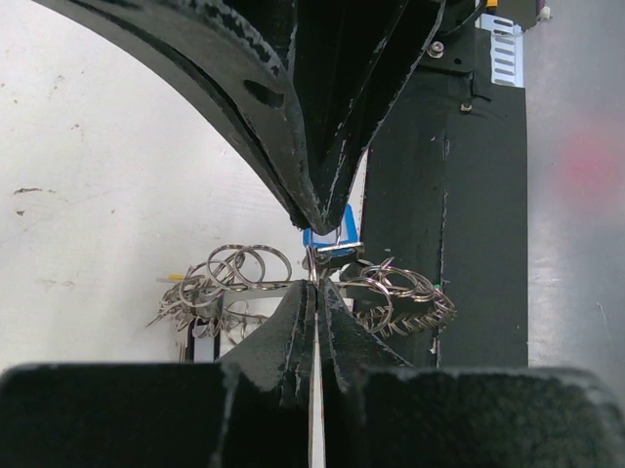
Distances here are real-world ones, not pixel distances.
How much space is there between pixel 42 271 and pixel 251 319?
0.554 ft

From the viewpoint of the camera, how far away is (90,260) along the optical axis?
0.926 feet

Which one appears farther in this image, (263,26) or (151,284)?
(151,284)

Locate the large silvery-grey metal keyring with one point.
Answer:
[229,271]

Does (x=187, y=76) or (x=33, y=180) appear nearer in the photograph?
(x=187, y=76)

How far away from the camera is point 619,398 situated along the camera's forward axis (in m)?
0.289

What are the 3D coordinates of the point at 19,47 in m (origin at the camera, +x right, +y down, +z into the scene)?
(-0.217, -0.138, 0.317)

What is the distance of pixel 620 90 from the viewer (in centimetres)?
36.0

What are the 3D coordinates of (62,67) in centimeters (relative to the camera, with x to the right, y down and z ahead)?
(-18.5, -12.3, 31.6)

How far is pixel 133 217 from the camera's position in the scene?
29.2 centimetres

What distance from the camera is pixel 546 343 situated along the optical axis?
29.5 centimetres

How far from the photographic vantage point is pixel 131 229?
29.0 centimetres

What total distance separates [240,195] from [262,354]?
230 mm

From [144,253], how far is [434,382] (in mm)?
282

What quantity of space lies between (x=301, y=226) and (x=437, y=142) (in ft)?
0.720

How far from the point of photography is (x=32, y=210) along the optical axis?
287mm

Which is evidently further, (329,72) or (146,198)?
(146,198)

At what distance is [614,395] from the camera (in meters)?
0.290
